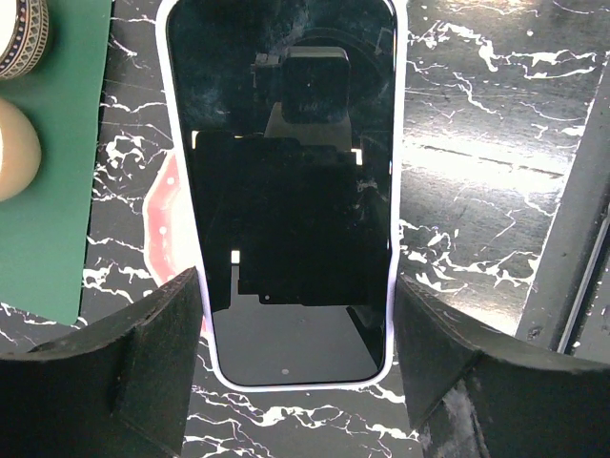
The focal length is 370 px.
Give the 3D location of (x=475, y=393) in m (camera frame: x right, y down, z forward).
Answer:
(0.035, 0.034, 0.077)

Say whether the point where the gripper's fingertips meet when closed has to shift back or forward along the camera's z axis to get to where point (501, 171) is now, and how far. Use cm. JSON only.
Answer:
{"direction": "forward", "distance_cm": 13.0}

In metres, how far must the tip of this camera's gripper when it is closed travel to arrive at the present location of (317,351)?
0.030

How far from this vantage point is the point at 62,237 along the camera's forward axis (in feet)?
1.246

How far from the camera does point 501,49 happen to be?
0.883ft

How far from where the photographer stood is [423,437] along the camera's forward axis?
108 millimetres

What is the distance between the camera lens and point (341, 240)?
132 mm

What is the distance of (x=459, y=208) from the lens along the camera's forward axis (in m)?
0.289

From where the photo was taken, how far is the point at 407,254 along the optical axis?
30.2 centimetres

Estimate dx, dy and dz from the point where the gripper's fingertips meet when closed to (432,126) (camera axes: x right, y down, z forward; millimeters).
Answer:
(99, -101, 137)

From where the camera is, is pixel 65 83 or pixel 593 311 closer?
pixel 593 311

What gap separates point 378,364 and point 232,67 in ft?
0.407

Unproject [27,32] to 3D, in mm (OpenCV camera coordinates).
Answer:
(-230, -165, 304)

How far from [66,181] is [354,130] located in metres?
0.360

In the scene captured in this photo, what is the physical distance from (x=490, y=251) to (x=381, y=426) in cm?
17.8

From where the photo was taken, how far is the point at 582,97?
0.857ft

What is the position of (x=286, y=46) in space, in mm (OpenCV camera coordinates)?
(-6, -55, 109)

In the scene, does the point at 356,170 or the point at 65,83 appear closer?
the point at 356,170

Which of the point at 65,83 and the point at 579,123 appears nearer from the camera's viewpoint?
the point at 579,123

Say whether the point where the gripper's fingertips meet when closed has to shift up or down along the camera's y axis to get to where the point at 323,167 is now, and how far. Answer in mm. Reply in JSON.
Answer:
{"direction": "up", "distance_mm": 41}

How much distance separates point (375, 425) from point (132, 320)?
0.298 m

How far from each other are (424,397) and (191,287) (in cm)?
8.0

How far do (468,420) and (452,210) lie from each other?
0.762ft

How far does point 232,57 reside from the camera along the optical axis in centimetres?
11.0

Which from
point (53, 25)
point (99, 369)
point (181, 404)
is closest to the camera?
point (99, 369)

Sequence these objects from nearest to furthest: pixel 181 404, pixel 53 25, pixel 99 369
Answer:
pixel 99 369, pixel 181 404, pixel 53 25

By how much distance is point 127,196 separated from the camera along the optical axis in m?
0.358
